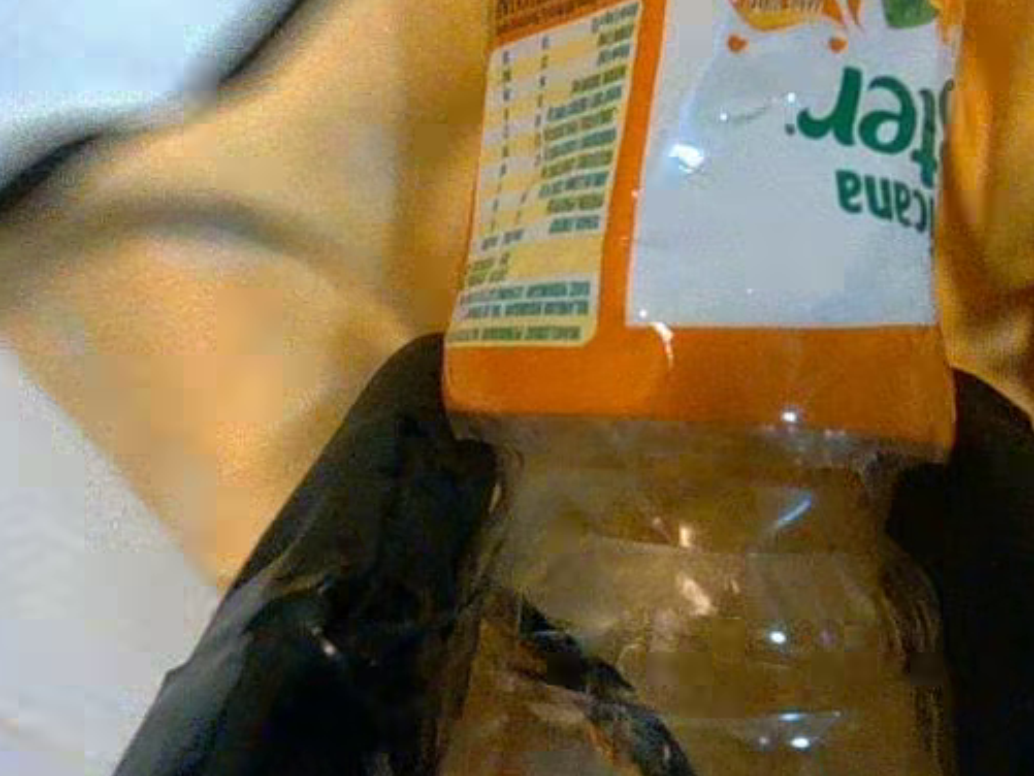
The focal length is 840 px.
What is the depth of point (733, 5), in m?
0.068
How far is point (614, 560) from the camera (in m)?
0.071
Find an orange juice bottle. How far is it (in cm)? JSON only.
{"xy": [698, 353], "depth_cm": 6.5}
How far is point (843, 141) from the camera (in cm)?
6.8
